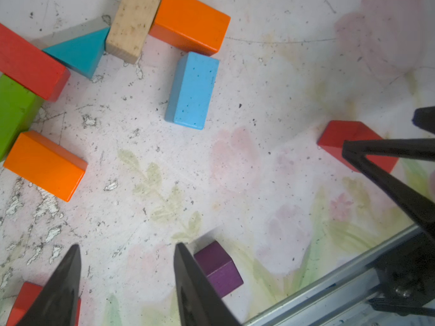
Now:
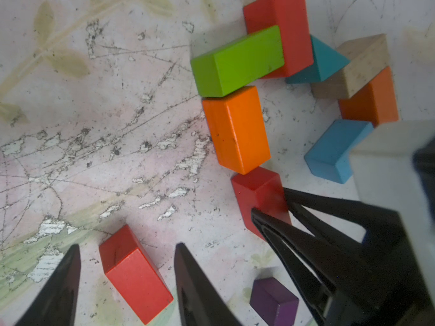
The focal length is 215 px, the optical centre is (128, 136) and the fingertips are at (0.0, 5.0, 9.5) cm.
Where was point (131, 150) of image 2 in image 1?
out of view
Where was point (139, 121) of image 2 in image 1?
out of view
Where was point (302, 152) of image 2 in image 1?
[159, 117]
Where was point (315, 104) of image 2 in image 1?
[139, 68]
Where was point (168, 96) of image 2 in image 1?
out of view
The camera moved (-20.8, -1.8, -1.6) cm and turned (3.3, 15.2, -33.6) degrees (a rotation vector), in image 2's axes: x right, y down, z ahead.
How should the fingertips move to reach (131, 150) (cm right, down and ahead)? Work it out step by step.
In image 1: out of view, so can't triangulate
Depth ~ 17.2 cm
Right of the camera = (x - centre x) * depth / focal length = (131 - 128) * 17.2 / 215 = 0.2 cm
Down from the camera = (y - centre y) * depth / focal length = (150 - 136) * 17.2 / 215 = 1.1 cm
Offset = (right, down, depth) - fingertips = (0.2, 1.1, 17.2) - (0.0, 5.0, 9.5) = (0.2, -3.9, 7.7) cm
Would the fingertips close on that exact spot? no
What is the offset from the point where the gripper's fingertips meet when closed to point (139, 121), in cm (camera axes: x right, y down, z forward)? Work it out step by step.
In image 1: out of view, so can't triangulate
Depth ~ 17.0 cm
Right of the camera = (x - centre x) * depth / focal length = (139 - 128) * 17.0 / 215 = 0.9 cm
Down from the camera = (y - centre y) * depth / focal length = (121 - 136) * 17.0 / 215 = -1.2 cm
Offset = (right, down, depth) - fingertips = (0.9, -1.2, 17.0) - (0.0, 5.0, 9.5) = (0.9, -6.2, 7.5) cm
Would the fingertips close on that exact spot? no
